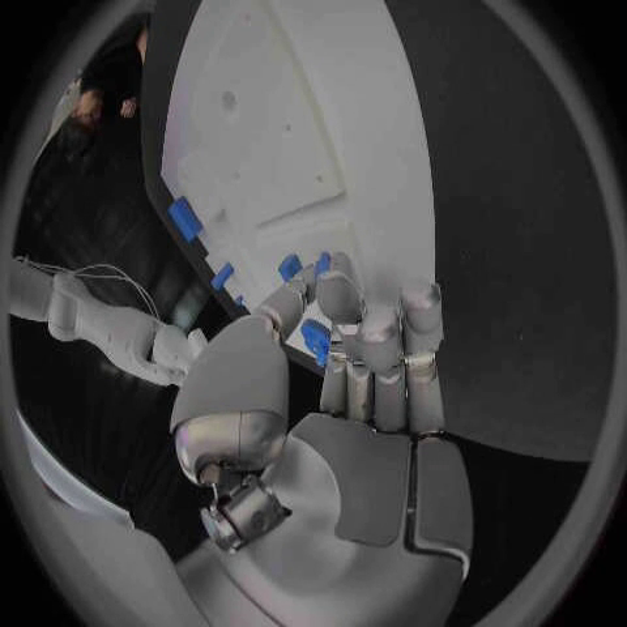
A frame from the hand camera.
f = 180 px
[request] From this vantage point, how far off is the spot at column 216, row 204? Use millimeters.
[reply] That's 179 mm.
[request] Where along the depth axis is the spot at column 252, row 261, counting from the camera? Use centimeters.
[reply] About 21.9 cm.
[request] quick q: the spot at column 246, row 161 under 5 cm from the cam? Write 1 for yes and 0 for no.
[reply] 0
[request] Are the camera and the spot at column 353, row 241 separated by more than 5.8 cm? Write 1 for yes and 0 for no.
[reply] 1
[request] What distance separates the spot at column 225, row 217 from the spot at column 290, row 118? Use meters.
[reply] My estimate is 0.156 m.
